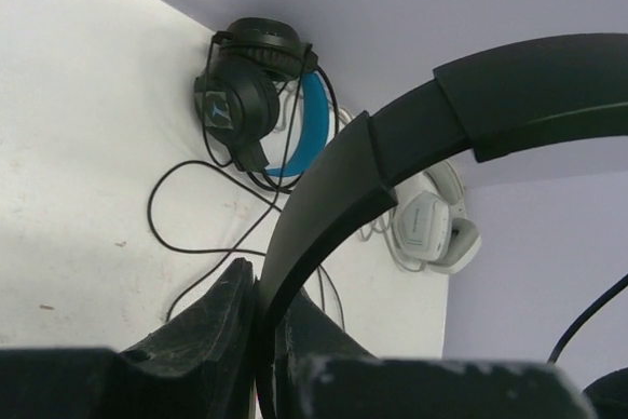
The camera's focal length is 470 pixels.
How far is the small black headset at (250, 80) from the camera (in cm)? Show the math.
Actual size ≈ 14.7 cm
Endpoints: (219, 142), (280, 23)
Size in the image = √((280 - 219)² + (142 - 23)²) = 134 px
Distance from the camera = focal length · actual size / size in the image = 470 · 14.7 / 134 = 51.6 cm
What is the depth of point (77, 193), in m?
0.456
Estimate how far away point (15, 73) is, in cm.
42.5
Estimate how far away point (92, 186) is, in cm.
46.6
